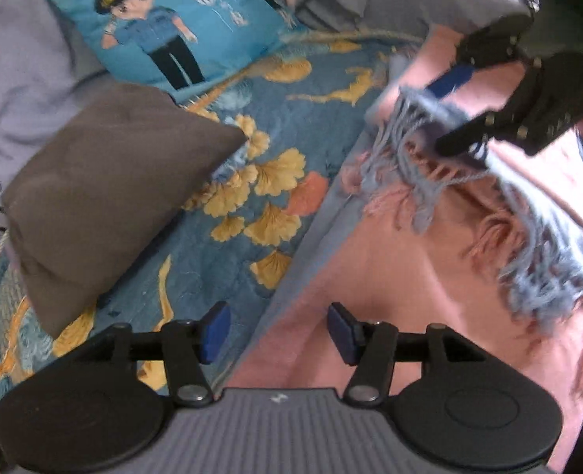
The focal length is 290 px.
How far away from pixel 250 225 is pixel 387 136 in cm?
13.8

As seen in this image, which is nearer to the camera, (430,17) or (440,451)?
(440,451)

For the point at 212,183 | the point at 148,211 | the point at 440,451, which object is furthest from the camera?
the point at 212,183

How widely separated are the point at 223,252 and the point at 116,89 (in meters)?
0.266

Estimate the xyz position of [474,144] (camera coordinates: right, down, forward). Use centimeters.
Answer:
(12.5, -6.2, 16.3)

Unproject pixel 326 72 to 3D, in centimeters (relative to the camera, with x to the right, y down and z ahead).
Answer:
(5.4, -24.6, 38.5)

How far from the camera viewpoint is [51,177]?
0.208 metres

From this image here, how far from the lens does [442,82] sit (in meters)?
0.187

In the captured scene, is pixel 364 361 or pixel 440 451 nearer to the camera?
pixel 440 451

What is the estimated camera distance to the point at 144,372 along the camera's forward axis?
199 millimetres

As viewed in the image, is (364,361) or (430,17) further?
(430,17)

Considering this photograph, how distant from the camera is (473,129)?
0.510ft

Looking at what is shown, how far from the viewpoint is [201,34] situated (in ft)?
1.190

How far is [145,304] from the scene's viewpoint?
0.229m

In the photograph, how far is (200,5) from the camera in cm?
34.8

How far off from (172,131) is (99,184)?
0.254 feet

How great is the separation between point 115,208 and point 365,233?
7.42 inches

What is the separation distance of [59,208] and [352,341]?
0.245 meters

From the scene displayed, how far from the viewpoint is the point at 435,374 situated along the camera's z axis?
62 mm

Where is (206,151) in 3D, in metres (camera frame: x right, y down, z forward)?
(-0.069, -0.069, 0.223)

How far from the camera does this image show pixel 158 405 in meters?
0.050

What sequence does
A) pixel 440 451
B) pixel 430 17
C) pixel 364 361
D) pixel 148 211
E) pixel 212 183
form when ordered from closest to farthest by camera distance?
pixel 440 451 < pixel 364 361 < pixel 148 211 < pixel 212 183 < pixel 430 17

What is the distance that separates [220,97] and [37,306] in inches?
14.11
